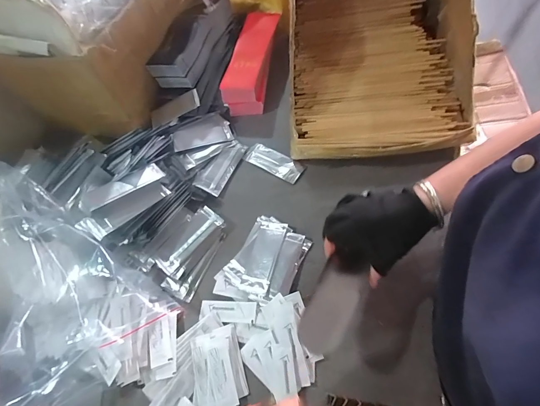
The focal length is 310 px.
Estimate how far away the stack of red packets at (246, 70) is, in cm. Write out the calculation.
Edge pixels: (257, 11), (238, 116)
Physical span ~ 24.8 cm
Span in pixels = sqrt((257 - 238)**2 + (116 - 11)**2) = 107 px
Depth = focal length * physical span / span in pixels = 310 * 24.8 / 107 = 71.9 cm
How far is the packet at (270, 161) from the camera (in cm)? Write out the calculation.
Edge pixels: (249, 148), (300, 175)
Physical span ~ 11.3 cm
Span in pixels = sqrt((300 - 249)**2 + (175 - 148)**2) = 58 px
Depth = focal length * physical span / span in pixels = 310 * 11.3 / 58 = 60.4 cm
